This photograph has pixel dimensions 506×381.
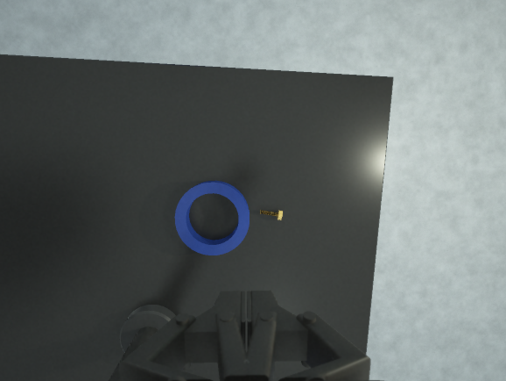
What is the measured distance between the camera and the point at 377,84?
16.24 inches

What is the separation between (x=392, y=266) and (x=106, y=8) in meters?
1.543

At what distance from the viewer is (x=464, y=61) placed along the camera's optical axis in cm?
111.5

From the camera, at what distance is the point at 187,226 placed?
1.341ft

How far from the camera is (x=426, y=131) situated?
1.149 metres

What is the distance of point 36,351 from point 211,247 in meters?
0.333

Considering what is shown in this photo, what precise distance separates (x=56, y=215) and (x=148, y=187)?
143mm

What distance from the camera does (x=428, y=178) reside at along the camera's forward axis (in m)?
1.175

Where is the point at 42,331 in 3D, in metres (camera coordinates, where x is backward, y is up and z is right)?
(-0.449, -0.220, -0.331)

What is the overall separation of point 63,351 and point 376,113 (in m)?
0.609

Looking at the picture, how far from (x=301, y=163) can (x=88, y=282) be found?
375 mm

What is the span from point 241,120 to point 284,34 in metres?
0.846

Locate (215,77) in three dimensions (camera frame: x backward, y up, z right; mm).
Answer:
(-404, 163, -55)

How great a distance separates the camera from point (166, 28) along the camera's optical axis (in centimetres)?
106.6

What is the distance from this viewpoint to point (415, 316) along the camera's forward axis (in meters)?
1.259

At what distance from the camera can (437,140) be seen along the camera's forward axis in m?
1.155

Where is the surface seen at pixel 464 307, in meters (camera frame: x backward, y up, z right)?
(-1.260, -0.514, 0.931)

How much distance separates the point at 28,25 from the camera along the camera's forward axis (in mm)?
1050
